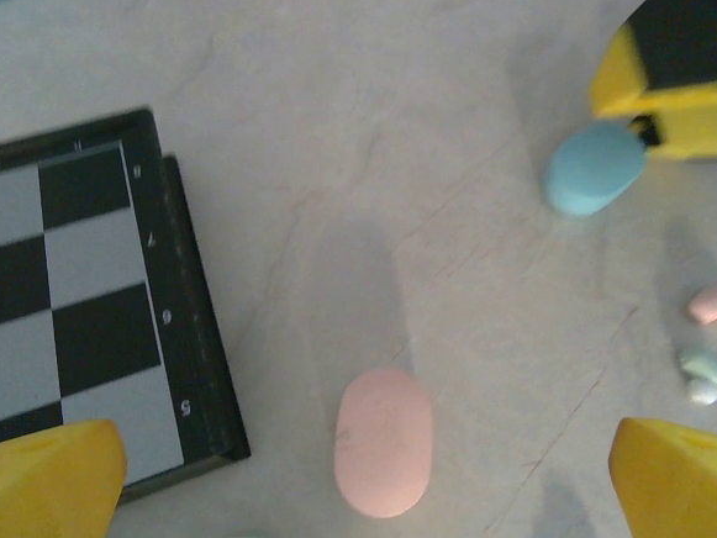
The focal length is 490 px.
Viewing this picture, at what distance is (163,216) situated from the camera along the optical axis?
0.227 metres

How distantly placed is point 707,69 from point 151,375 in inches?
10.02

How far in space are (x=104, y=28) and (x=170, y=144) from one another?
121mm

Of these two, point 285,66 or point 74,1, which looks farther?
point 74,1

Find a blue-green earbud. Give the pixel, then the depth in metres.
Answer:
(704, 368), 0.229 metres

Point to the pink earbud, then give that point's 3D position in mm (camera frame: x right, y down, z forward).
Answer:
(713, 306), at (180, 19, 241)

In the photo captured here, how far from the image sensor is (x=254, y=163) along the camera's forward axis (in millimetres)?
290

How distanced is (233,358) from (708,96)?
244mm

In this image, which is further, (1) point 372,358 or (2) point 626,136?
(2) point 626,136

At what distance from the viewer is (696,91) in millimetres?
199

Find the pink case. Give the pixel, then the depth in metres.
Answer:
[383,441], 0.201 metres

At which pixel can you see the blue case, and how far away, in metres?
(596,167), 0.259 metres

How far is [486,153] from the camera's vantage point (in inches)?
11.58

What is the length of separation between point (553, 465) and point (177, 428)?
6.49 inches

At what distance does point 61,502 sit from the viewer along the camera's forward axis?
7.5 centimetres

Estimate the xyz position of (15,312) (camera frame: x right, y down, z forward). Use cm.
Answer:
(-14.6, 1.9, 20.6)

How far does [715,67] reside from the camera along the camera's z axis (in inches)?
7.38

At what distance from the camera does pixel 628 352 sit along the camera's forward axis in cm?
24.3

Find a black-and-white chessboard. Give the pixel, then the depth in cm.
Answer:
[62,299], 20.9 cm

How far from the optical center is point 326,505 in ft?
0.699

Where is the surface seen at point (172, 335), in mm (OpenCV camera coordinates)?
(-78, 28, 203)

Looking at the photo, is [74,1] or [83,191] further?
[74,1]
